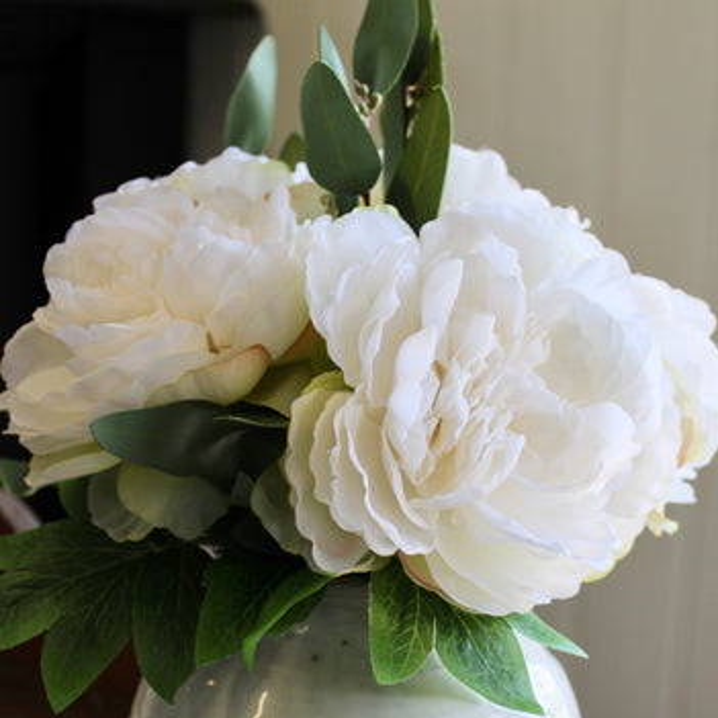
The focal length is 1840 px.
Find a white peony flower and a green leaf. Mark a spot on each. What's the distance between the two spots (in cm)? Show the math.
White peony flower: at (494, 399), depth ≈ 63.3 cm
Green leaf: at (187, 440), depth ≈ 65.7 cm
Difference in the image plane ≈ 11.0 cm
Depth difference = 65.7 - 63.3 = 2.4 cm
Straight-line distance = sqrt(difference in the image plane^2 + depth difference^2) = sqrt(11.0^2 + 2.4^2) = 11.3 cm
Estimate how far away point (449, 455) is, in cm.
63.2
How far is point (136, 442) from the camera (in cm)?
64.5
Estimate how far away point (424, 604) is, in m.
0.673
